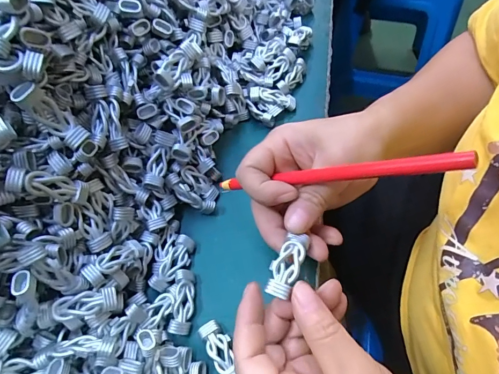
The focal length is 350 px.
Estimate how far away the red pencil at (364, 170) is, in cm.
21.6
